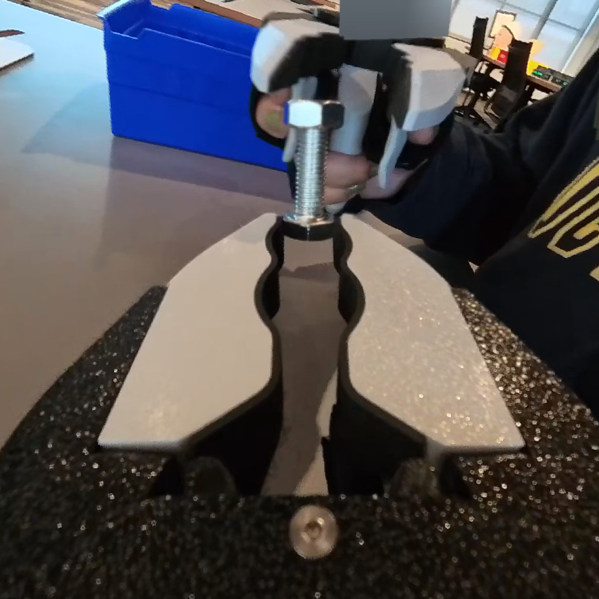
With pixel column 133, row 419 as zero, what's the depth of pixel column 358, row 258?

Pixel column 358, row 258 is 3.5 centimetres farther back.

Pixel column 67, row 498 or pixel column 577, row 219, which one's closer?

Pixel column 67, row 498 is closer to the camera.

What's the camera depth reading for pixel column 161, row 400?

I'd say 7.3 centimetres.

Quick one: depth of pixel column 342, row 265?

About 10.2 centimetres.

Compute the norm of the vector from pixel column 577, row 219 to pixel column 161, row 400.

Looks like 24.3 centimetres.

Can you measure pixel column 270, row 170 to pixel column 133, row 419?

About 38.8 centimetres apart.

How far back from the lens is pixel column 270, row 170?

Around 42.3 centimetres.

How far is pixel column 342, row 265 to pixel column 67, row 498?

~6.9 centimetres

